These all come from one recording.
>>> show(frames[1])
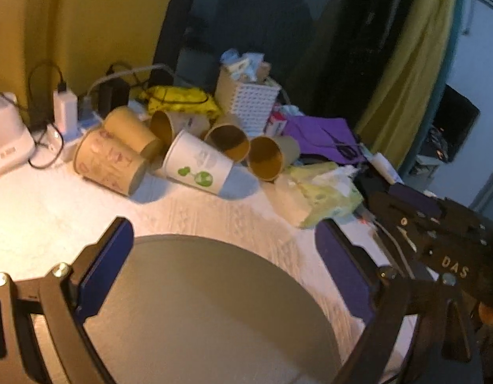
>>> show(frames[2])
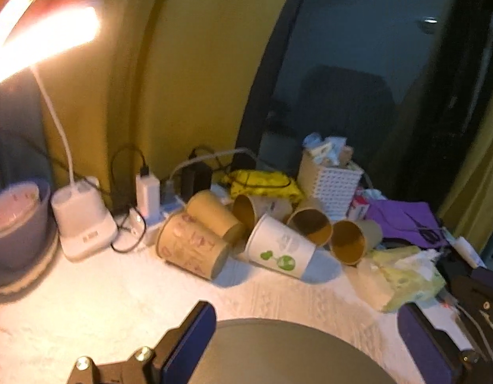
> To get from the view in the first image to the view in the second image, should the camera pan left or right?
Left
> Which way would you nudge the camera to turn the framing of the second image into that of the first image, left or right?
Right
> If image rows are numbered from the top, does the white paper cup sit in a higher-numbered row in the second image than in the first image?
Yes
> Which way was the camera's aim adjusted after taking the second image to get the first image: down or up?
Down
